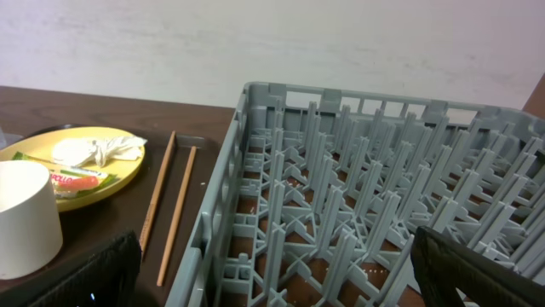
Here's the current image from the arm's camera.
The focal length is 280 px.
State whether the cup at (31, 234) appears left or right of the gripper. left
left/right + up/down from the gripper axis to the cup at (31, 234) 20.1 centimetres left, 8.7 centimetres down
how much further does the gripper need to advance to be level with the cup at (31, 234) about 10.6 centimetres
